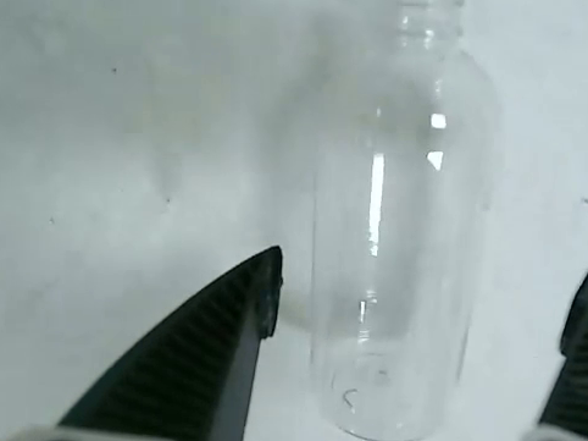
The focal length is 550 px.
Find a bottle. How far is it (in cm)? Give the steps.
Pixel: (406, 138)
Edge pixels: (314, 200), (483, 214)
Size in the image = sqrt((483 - 314)^2 + (214 - 200)^2) = 170 px
Actual size: about 5.0 cm
Distance = focal length * actual size / size in the image = 550 * 5.0 / 170 = 16.2 cm
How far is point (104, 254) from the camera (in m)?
0.16
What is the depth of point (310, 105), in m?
0.15
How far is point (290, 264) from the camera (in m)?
0.17
